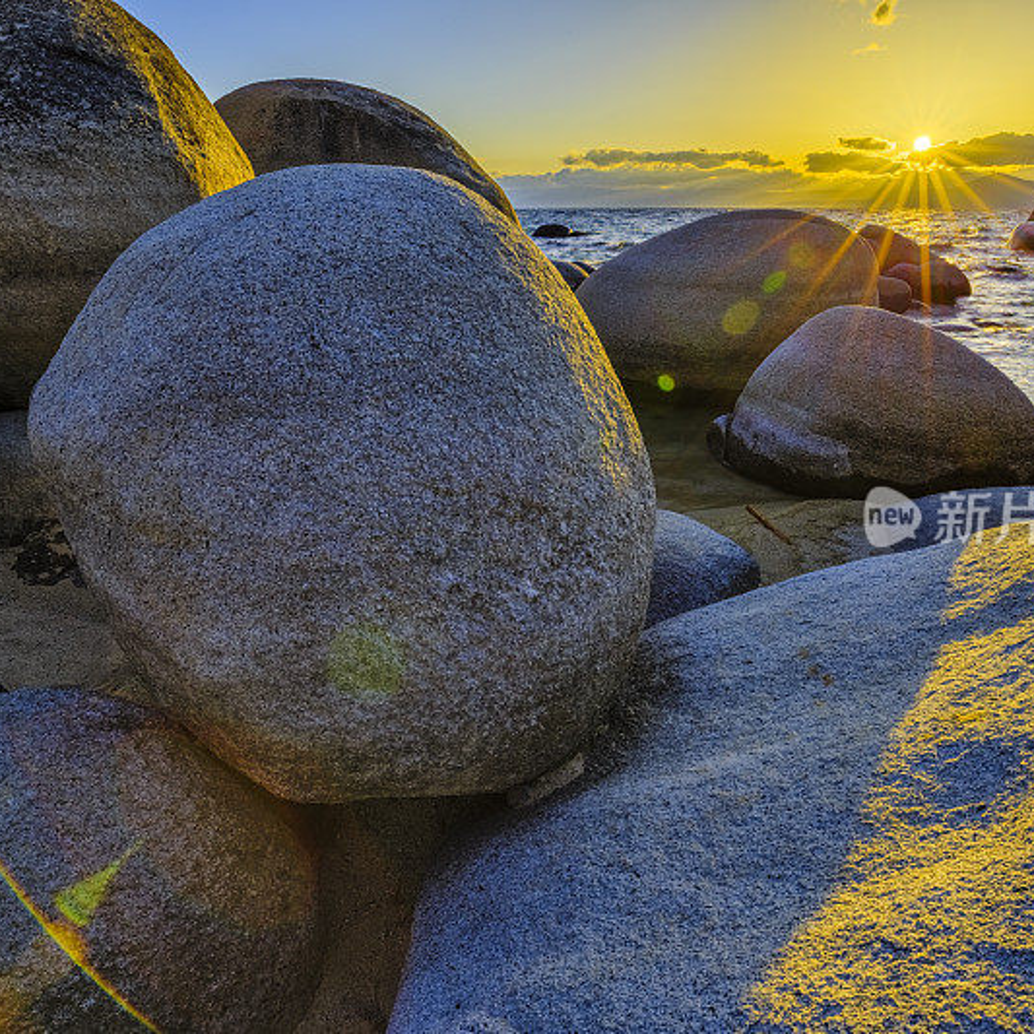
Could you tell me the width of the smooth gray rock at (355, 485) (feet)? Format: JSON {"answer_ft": 3.9}
